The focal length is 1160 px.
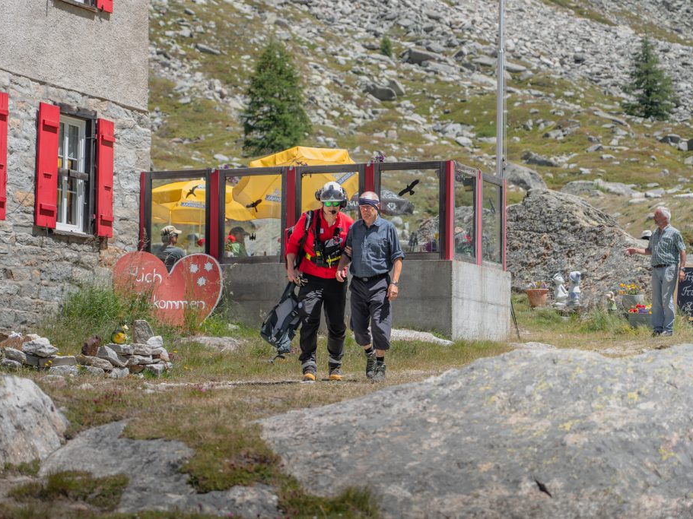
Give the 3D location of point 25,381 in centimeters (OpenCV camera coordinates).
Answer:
(-201, 76, 726)

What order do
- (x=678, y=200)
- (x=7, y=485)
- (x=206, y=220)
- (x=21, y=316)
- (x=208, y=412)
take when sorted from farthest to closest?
(x=678, y=200), (x=206, y=220), (x=21, y=316), (x=208, y=412), (x=7, y=485)

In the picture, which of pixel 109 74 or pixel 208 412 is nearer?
pixel 208 412

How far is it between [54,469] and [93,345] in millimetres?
4688

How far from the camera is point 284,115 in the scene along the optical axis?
185 feet

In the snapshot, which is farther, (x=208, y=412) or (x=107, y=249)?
(x=107, y=249)

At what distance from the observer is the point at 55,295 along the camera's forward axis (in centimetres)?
1431

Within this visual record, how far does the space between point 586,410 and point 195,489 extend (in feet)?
7.25

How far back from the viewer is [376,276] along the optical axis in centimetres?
1041

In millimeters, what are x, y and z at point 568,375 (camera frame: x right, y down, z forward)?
(1312, 683, 6871)

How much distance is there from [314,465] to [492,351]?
8.66m

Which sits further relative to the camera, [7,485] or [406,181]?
[406,181]

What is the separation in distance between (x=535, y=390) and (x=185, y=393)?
3.15 metres

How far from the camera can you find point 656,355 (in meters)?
7.31

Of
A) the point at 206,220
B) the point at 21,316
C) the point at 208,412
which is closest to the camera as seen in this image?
the point at 208,412

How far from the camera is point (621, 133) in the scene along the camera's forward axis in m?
73.0

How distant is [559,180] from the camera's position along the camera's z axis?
55060 mm

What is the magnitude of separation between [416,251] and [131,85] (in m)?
4.50

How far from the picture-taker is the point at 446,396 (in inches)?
277

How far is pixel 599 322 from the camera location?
1840cm

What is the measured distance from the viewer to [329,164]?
60.2 feet

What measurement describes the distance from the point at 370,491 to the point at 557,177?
51761 millimetres

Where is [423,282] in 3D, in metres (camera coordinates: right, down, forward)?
(1.06, 0.32, 16.10)
